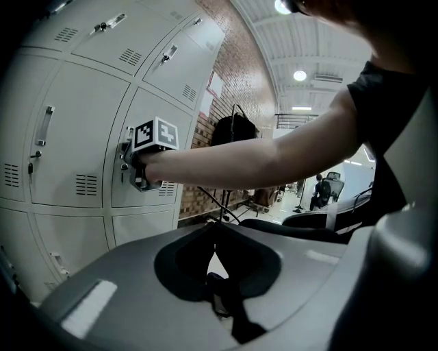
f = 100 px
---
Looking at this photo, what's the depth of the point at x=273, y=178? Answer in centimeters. 14.4
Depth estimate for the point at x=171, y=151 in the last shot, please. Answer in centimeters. 17.0
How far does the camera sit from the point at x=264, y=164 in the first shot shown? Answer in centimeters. 13.9
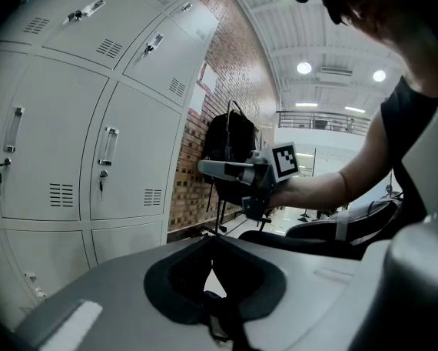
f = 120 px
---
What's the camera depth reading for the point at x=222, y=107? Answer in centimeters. 135.9
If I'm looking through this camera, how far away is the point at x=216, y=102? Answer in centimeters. 125.0
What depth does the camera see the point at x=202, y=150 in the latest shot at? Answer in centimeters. 120.1
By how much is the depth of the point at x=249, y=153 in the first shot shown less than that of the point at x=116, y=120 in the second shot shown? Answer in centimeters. 10.9
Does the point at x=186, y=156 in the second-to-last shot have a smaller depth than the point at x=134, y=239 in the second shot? Yes
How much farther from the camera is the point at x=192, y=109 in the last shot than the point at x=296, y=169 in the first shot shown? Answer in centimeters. 86.5
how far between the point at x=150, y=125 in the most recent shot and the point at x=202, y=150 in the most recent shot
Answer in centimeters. 86.5
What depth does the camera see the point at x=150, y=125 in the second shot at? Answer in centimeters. 34.3
